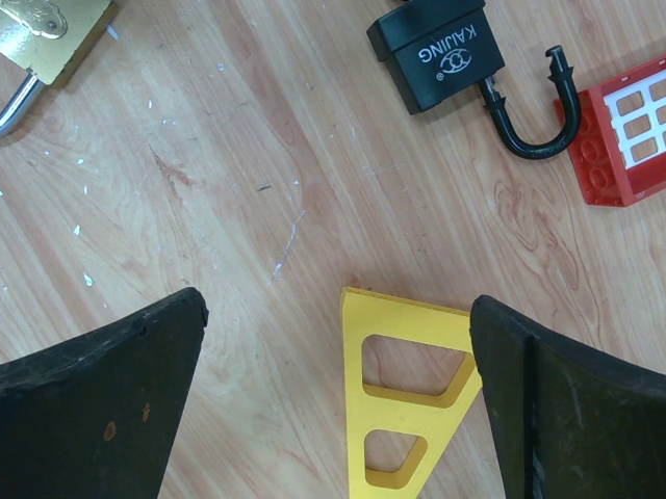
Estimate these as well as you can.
How far must I translate sideways so my jaws align with the padlock seen at (x=44, y=31)?
Answer: 135 mm left.
What is the forward (approach-axis) distance from the jaw tips to the padlock seen at (x=44, y=31)?
Answer: ~122 mm.
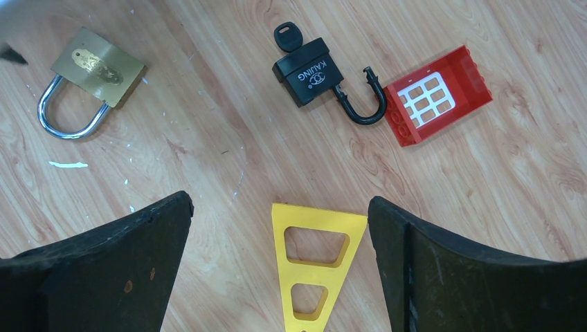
How far must I translate sideways so my jaws align with the black padlock seen at (x=306, y=70)?
Answer: 21 mm right.
What is the forward (approach-axis) distance from the jaw tips to the black padlock seen at (x=306, y=70)?
Answer: ~168 mm.
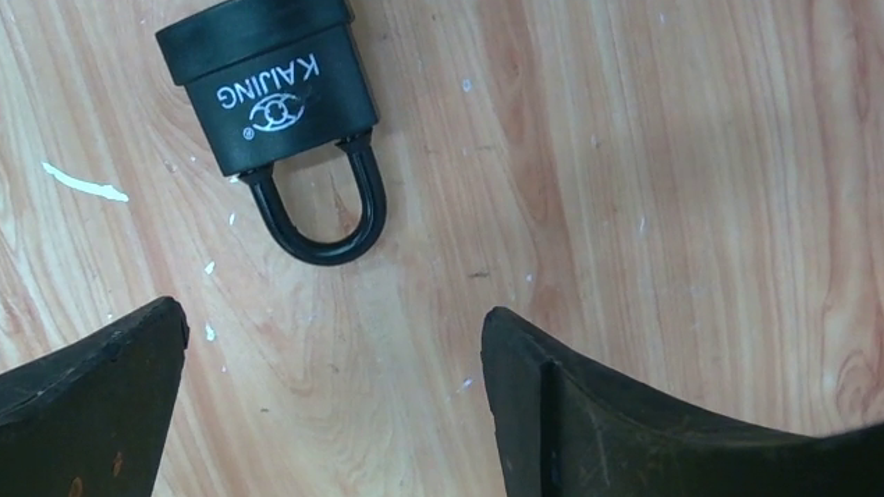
How far must I translate sideways so my jaws align with the black padlock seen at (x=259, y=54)?
Answer: 22 mm left.
What is the forward (approach-axis) distance from the jaw tips to the black padlock?
Answer: ~70 mm.
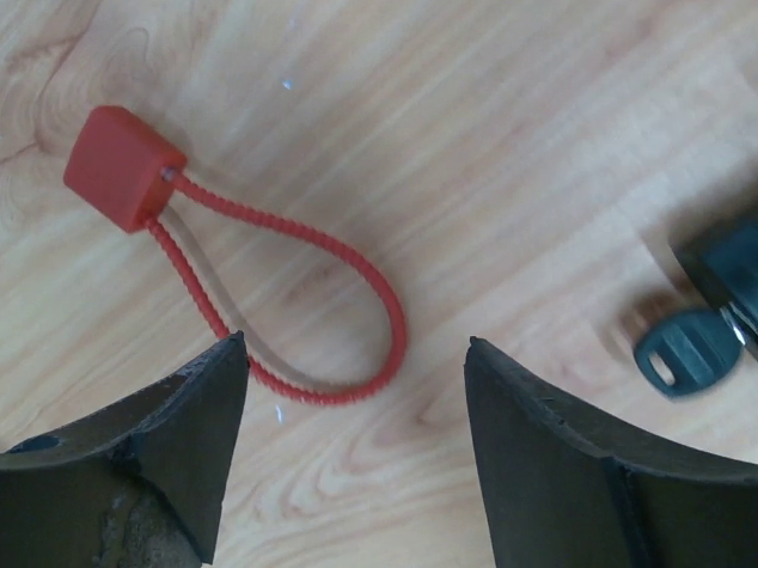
How far must I translate sideways so my jaws align with the small red lock seen at (x=124, y=156)?
Answer: 78 mm left.
What is the forward (approach-axis) distance from the jaw tips to the small red lock seen at (x=124, y=156)?
Answer: ~62 mm.
